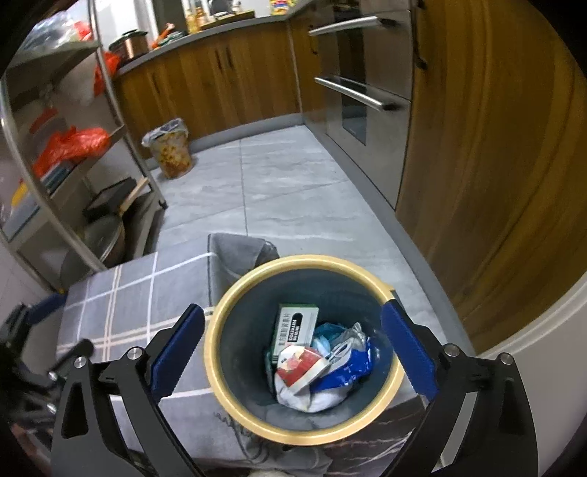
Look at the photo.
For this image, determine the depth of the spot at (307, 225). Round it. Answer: 0.76 metres
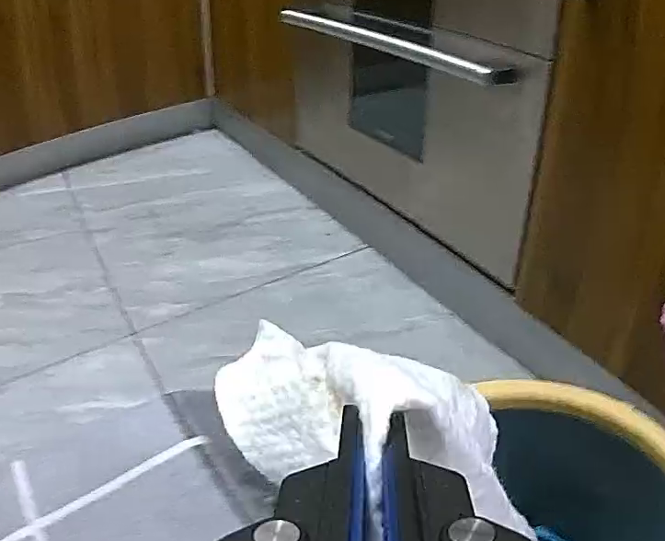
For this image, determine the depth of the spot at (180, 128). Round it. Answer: 1.50 metres
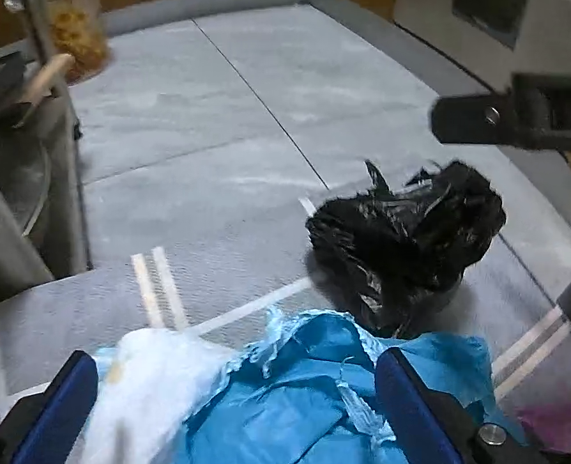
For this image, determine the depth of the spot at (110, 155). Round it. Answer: 0.70 metres
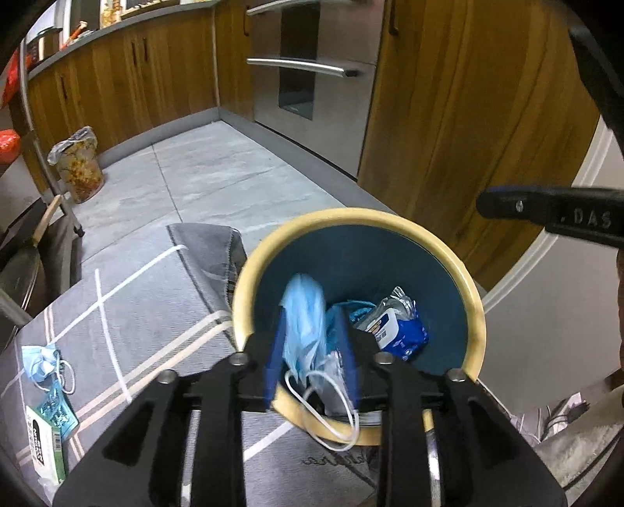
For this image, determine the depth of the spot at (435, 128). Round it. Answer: 0.37 metres
